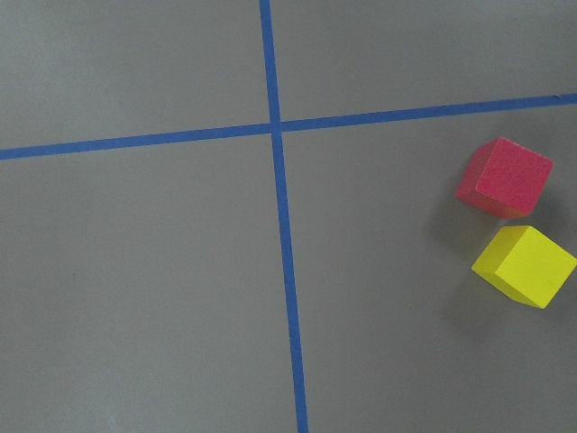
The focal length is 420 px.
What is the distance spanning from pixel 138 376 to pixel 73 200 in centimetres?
17.9

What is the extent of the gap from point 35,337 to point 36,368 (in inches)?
1.15

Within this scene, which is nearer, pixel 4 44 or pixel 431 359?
pixel 431 359

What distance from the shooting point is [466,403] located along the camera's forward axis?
0.384 meters

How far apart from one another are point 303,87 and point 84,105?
214 millimetres

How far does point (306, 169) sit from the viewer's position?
0.397 meters

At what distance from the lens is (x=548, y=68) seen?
0.391 m

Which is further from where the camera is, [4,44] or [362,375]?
[4,44]

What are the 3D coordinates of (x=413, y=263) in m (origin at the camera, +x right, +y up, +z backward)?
(0.116, -0.042, -0.390)

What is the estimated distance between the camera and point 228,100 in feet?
1.318

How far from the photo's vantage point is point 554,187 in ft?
1.272

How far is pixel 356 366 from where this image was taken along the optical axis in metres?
0.388

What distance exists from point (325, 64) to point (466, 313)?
0.880 ft

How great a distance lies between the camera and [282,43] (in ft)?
1.320

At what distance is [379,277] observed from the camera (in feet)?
1.280

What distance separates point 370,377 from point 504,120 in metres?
0.270

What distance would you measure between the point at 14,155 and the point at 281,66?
27.5cm

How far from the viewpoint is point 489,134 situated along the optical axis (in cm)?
39.2

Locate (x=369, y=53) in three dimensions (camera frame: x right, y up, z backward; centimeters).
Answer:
(7.7, 15.7, -39.9)

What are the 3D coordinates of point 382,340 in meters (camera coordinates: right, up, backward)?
(0.087, -0.113, -0.388)
